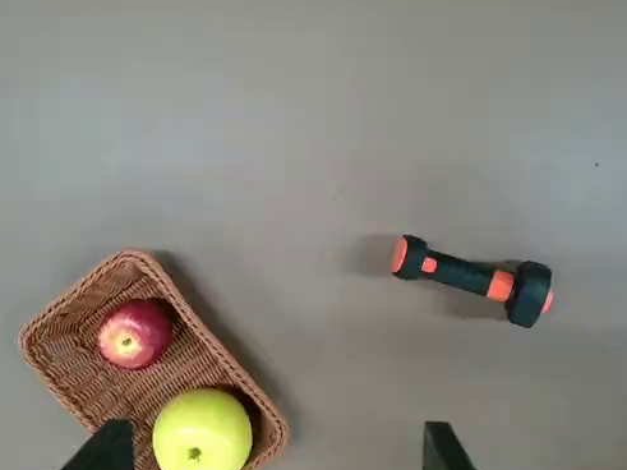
What's the left-right separation from the fingertips to the scanner at (474, 279), in centimeters? Right: 18.1 cm
What's the distance to the scanner at (474, 279) from the camera position, in centimeters? 53.0 cm
